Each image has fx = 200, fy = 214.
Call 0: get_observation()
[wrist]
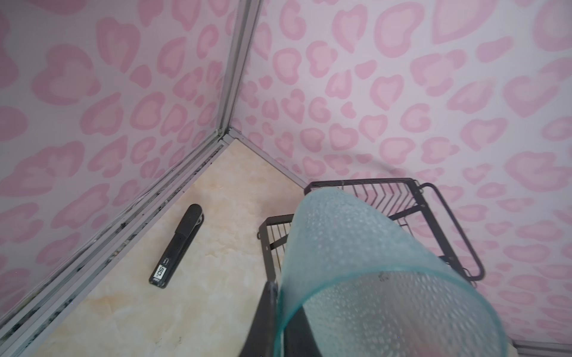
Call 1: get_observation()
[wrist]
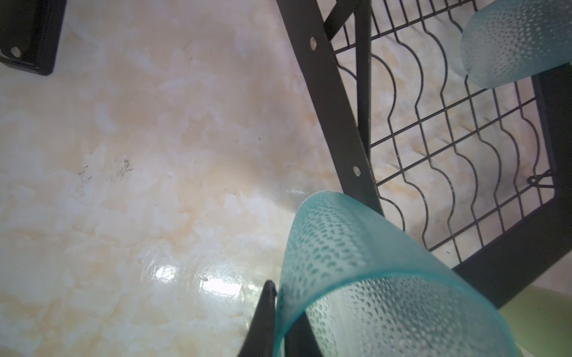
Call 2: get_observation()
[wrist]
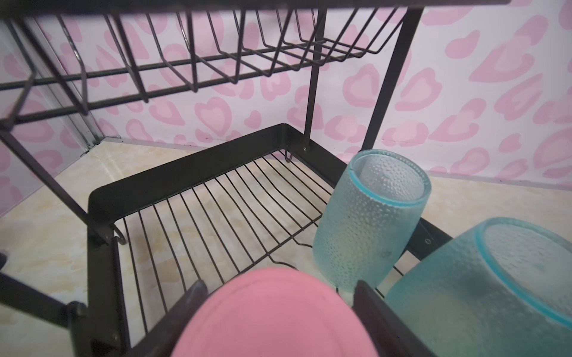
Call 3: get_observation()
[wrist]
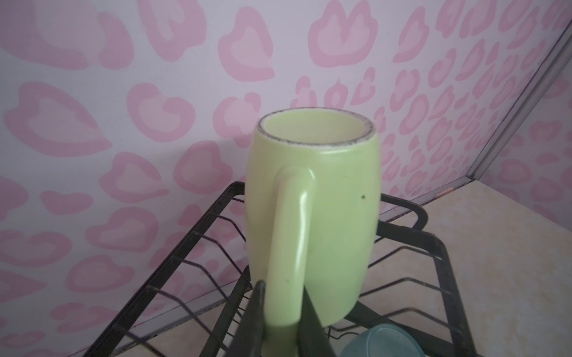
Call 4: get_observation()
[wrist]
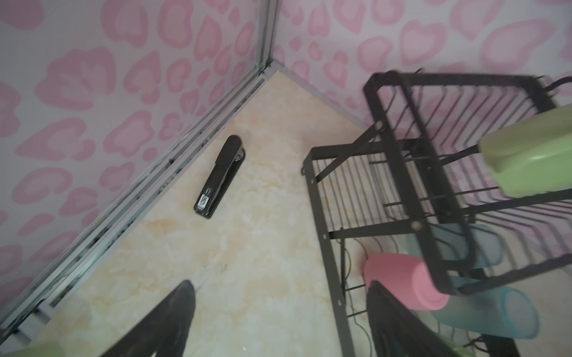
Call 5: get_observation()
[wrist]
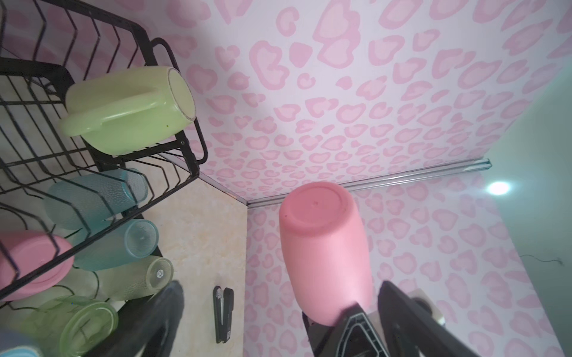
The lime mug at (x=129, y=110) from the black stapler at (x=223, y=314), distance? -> Approx. 64.1 centimetres
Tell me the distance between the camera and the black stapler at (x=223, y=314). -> Approx. 63.2 centimetres
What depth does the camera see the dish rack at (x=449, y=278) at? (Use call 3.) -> Approx. 14.5 centimetres
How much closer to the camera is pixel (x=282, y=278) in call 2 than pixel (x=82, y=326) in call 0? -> 24.6 centimetres
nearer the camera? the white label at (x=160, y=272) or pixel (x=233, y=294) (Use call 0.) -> The white label at (x=160, y=272)
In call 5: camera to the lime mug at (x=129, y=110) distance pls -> Approx. 18.9 centimetres
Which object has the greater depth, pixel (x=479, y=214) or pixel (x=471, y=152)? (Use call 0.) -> Pixel (x=479, y=214)
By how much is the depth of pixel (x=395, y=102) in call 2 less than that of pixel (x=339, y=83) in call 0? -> 8.2 centimetres
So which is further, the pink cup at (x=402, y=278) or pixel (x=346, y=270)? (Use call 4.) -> Pixel (x=346, y=270)
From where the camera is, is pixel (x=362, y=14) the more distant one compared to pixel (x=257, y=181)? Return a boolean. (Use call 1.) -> False
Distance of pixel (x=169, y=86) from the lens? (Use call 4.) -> Approx. 35.8 centimetres
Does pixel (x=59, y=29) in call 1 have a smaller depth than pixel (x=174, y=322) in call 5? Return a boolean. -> False
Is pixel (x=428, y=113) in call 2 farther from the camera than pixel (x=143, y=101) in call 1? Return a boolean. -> True
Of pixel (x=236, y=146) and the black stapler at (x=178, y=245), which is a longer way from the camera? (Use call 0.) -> Pixel (x=236, y=146)
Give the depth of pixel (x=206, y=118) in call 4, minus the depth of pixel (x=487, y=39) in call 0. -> 19.7 centimetres
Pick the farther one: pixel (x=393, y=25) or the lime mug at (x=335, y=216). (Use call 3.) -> Pixel (x=393, y=25)
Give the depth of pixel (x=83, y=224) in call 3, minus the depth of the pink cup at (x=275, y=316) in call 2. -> 16.4 centimetres
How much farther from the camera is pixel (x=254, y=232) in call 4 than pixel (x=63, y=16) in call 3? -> 23.7 centimetres
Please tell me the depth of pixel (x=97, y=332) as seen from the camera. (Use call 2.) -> Approx. 12.8 centimetres
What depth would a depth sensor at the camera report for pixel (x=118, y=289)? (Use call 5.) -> Approx. 35.5 centimetres
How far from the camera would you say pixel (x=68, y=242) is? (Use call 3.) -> Approx. 22.8 centimetres
